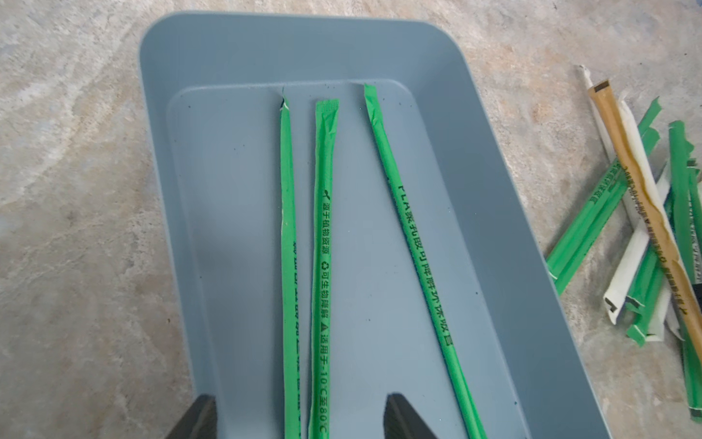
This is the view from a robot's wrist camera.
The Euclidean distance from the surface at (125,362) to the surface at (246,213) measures 8 centimetres.
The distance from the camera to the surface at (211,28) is 15 centimetres.
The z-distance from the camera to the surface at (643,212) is 30 centimetres.
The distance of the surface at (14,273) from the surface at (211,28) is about 13 centimetres.
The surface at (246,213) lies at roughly 16 centimetres from the camera.
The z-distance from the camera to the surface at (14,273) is 12 centimetres.
